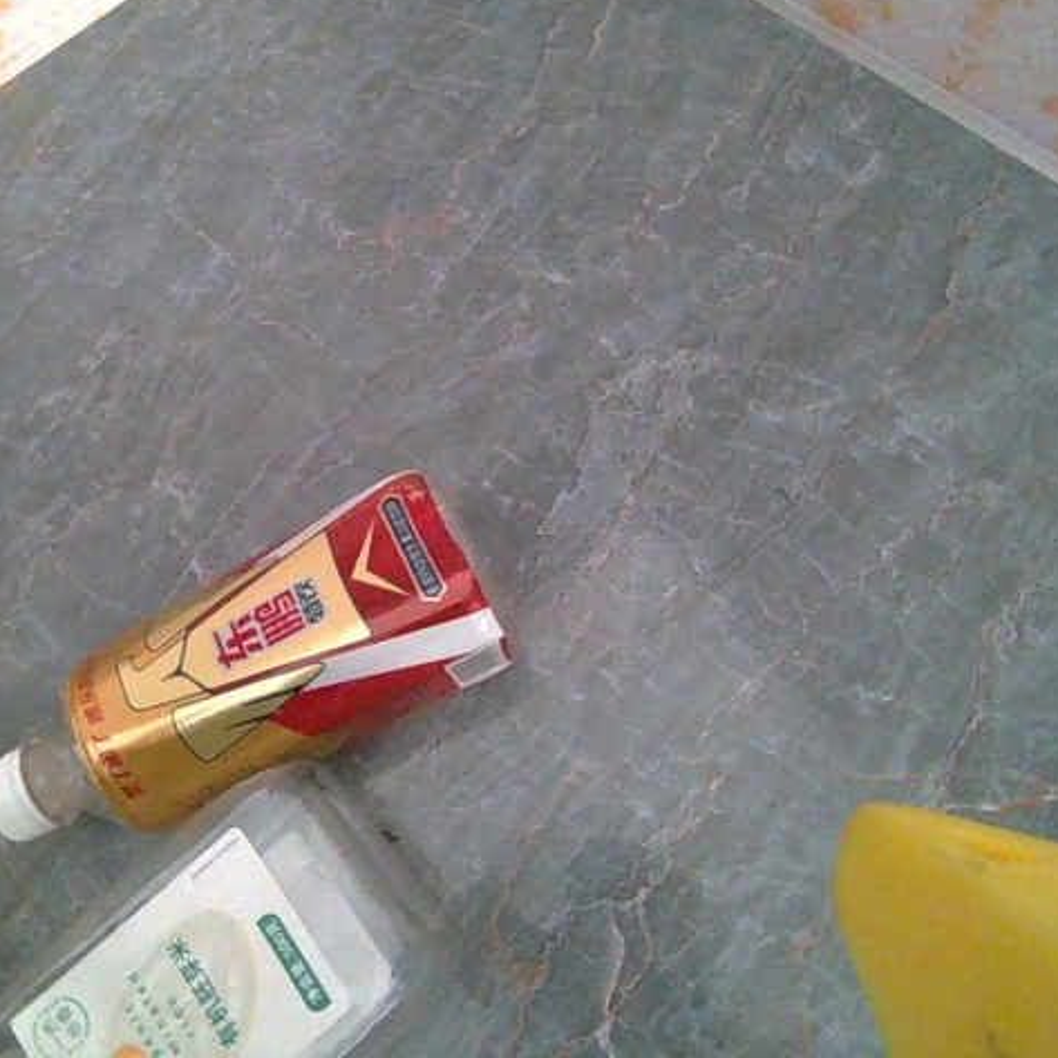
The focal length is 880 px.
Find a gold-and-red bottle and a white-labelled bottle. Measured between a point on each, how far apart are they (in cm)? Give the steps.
Gold-and-red bottle: pixel (265, 656), depth ≈ 26.6 cm
White-labelled bottle: pixel (213, 958), depth ≈ 24.8 cm
Offset across the image ≈ 8.5 cm
Depth offset = 26.6 − 24.8 = 1.8 cm
Total distance = √(offset across the image² + depth offset²) = √(8.5² + 1.8²) = 8.7 cm
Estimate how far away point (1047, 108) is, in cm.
38.5
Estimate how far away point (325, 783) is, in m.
0.272
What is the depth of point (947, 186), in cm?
34.9
